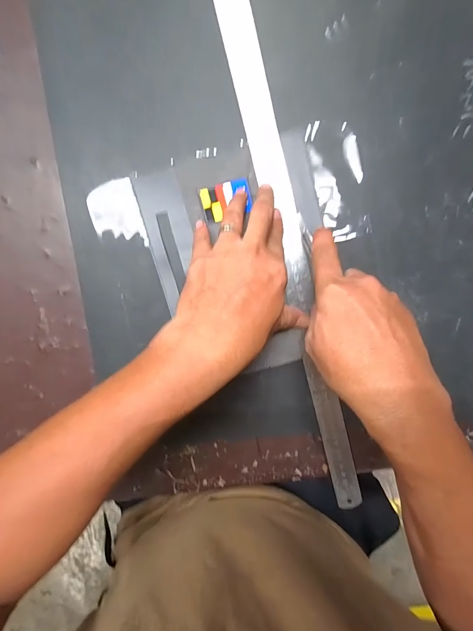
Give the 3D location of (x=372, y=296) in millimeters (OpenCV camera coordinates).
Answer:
(99, -13, 229)

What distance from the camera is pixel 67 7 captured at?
32.3 cm

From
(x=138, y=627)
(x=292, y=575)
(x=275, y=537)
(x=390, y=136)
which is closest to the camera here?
(x=138, y=627)

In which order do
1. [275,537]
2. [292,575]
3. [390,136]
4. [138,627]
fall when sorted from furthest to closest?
1. [390,136]
2. [275,537]
3. [292,575]
4. [138,627]

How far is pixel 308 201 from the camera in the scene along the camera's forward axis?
325mm

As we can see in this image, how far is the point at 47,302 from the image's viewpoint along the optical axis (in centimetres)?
35.2

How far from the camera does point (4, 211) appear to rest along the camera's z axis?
0.346 metres

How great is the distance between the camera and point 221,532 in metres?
0.289

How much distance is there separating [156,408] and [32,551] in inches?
5.01

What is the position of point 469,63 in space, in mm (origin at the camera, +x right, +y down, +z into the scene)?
(217, -232, 306)

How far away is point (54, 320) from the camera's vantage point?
1.159 feet

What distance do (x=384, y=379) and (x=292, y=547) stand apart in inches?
7.30

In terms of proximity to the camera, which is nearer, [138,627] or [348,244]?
[138,627]

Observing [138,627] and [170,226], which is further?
[170,226]

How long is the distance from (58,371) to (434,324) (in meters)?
0.404

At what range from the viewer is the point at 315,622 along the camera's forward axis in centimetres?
19.9

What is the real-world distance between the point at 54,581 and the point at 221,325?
1.729 meters

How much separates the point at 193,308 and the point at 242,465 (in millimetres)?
217

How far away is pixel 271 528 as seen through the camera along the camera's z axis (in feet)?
0.964

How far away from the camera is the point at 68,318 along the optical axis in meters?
0.353

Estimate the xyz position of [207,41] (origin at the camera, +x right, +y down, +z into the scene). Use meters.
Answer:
(-0.025, -0.249, 0.321)

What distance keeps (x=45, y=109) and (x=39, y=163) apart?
0.159ft

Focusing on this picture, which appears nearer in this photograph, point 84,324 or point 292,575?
point 292,575
